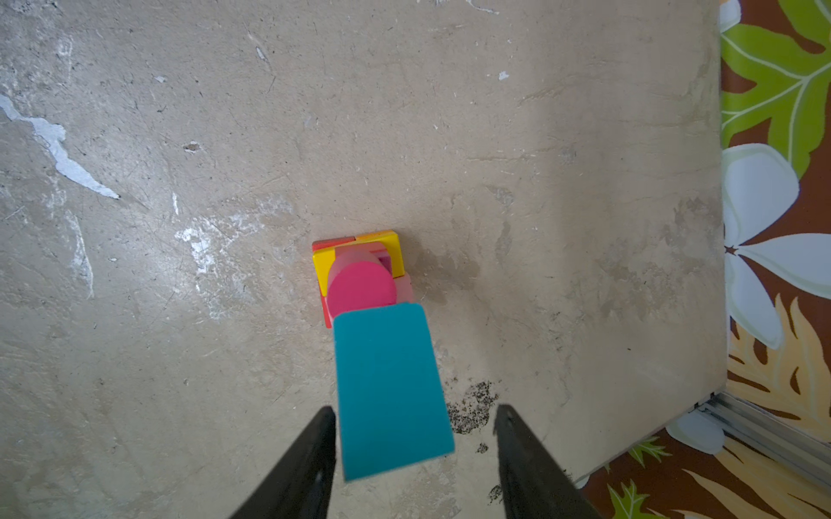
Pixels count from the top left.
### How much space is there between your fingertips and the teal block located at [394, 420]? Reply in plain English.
From the end effector fingertips to the teal block located at [394, 420] it is 1.7 centimetres.

